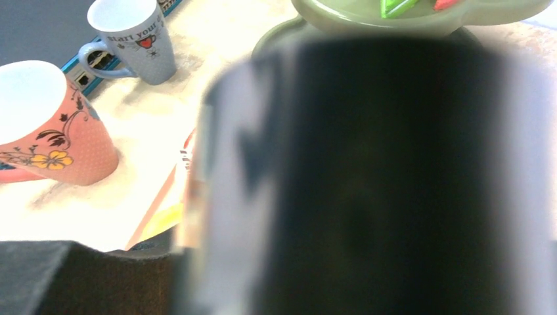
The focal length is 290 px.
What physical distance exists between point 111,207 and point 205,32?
0.262 meters

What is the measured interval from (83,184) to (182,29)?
24.9cm

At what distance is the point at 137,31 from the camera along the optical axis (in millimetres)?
278

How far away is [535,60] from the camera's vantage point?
0.354 m

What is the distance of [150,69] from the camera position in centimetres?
32.5

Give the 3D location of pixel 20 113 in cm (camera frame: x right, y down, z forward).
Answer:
(-19.6, -3.6, 20.9)

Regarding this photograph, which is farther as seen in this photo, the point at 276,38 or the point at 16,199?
the point at 276,38

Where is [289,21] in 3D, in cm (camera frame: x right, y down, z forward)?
(0.8, -19.1, 38.5)

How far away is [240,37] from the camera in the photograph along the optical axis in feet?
1.281

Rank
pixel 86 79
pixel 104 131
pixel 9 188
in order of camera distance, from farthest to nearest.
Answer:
pixel 86 79, pixel 9 188, pixel 104 131

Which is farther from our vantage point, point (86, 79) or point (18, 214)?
point (86, 79)

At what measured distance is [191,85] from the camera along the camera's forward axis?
351 mm

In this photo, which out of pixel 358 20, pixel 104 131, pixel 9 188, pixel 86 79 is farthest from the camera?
pixel 86 79

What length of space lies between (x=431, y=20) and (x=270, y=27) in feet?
0.845

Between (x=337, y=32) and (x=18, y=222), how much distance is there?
33.9cm

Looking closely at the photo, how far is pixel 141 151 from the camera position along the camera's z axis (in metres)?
0.308

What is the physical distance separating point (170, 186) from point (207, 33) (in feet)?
0.761

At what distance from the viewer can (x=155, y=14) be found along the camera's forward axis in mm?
286

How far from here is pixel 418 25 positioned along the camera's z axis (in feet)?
0.612

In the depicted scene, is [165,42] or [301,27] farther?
[301,27]

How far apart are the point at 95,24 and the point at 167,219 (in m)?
0.208

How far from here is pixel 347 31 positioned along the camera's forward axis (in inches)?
7.65

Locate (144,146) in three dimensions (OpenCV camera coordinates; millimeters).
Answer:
(-152, -17, 311)
